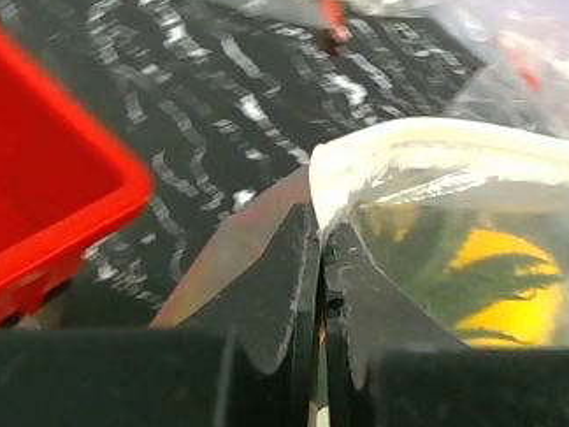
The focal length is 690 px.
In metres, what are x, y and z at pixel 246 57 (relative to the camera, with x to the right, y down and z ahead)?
(-0.033, -0.137, 0.591)

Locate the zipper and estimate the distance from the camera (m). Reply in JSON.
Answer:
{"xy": [522, 160], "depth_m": 0.169}

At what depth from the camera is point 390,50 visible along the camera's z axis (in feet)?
2.357

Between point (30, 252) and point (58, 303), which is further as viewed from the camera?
point (58, 303)

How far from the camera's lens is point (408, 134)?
5.99 inches

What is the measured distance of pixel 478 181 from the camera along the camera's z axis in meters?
0.171

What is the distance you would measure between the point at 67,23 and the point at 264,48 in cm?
17.4

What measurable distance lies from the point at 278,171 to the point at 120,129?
0.118m

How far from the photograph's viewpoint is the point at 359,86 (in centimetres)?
63.9

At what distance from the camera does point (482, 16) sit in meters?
0.819

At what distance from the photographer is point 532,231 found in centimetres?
19.2

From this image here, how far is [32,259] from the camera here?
28.7 centimetres

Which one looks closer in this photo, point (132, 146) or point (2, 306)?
point (2, 306)

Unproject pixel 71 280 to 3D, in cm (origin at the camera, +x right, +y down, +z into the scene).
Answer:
(-11.4, 3.5, 38.1)

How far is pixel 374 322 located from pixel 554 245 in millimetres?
133

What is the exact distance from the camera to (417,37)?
0.771 metres

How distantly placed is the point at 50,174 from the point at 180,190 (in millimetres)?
110

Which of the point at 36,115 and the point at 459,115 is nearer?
the point at 36,115
